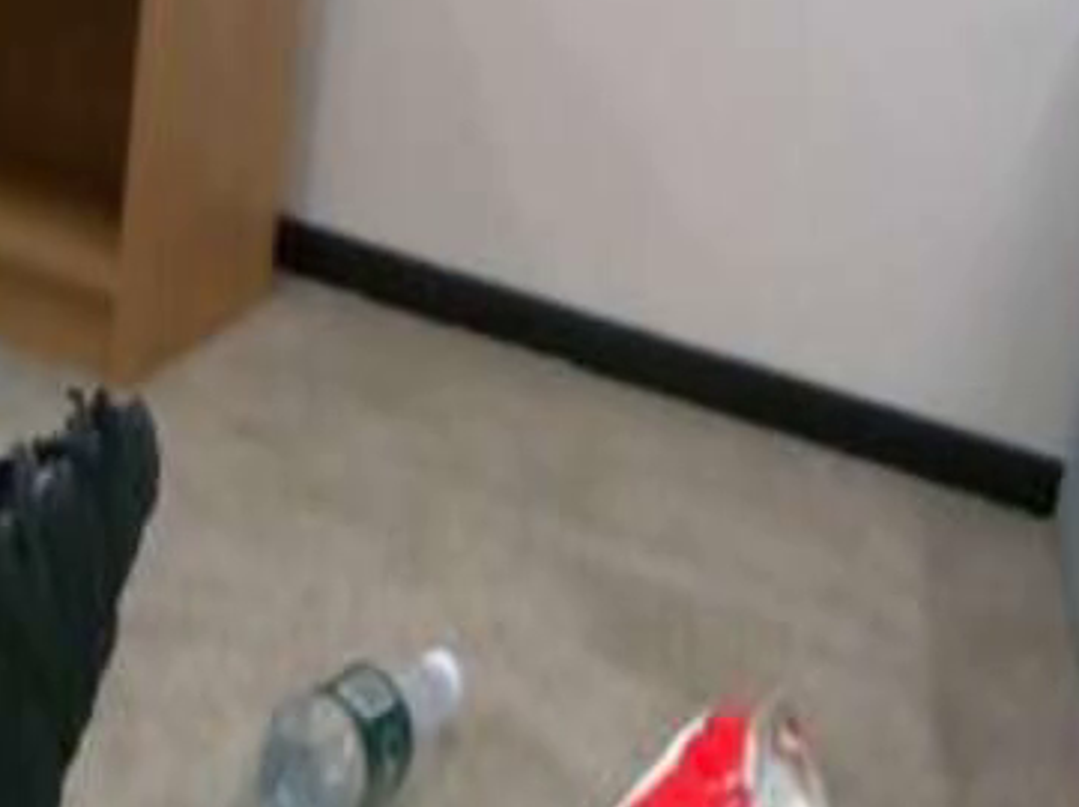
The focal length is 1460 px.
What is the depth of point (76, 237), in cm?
122.9
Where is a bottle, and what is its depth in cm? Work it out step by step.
Position in the image: (348, 754)
Edges: (301, 693), (408, 779)
Span in pixels = √((408 - 301)² + (779 - 693)²) = 137 px
Physical span ≈ 7.0 cm
Distance = focal length · physical span / span in pixels = 1460 · 7.0 / 137 = 74.6 cm
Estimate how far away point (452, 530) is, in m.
1.119
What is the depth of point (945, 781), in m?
0.984
